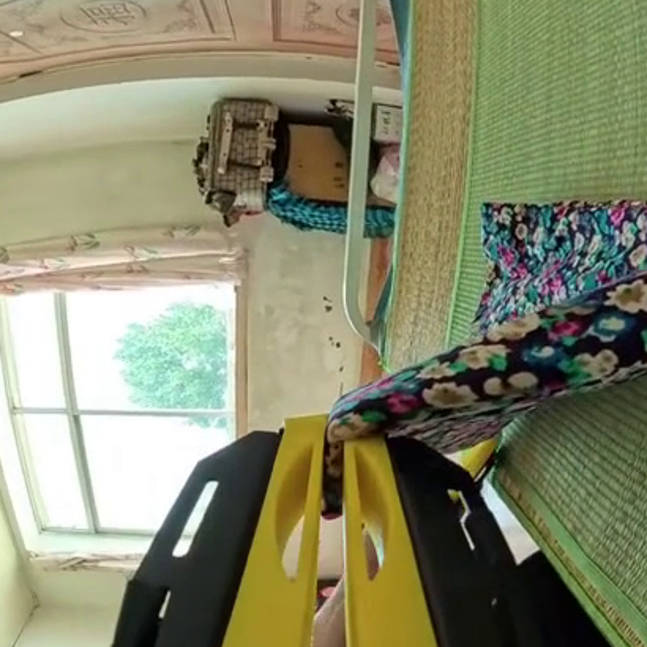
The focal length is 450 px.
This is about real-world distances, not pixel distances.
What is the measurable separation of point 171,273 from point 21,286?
1.12 meters

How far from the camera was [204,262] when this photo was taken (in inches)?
108.79

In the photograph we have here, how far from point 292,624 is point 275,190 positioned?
2.20m

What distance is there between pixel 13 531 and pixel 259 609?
173.81 inches

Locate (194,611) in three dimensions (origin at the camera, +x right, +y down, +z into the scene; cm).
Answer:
(-2.2, 4.5, 6.0)

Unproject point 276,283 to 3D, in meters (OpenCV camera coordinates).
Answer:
(-0.300, -0.264, 2.915)

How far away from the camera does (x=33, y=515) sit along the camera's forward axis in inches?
128.37

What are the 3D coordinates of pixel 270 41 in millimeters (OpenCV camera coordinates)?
(-199, -1096, 1590)

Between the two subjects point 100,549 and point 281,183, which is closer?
point 281,183

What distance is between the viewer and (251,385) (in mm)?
3082

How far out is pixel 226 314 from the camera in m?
3.01

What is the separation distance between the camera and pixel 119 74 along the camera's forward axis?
5.465 ft

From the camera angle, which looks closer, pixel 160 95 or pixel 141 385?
pixel 160 95

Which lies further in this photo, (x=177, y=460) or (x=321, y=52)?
(x=177, y=460)

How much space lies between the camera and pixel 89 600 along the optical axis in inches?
126.71

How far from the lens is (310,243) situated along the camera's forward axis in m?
2.87

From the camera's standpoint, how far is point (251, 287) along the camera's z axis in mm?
2906

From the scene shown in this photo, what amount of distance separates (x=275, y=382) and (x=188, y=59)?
2.08m

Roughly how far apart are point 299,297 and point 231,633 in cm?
290.3

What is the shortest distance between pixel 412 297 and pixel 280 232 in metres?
2.18

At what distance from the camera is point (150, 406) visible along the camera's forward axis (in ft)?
10.40
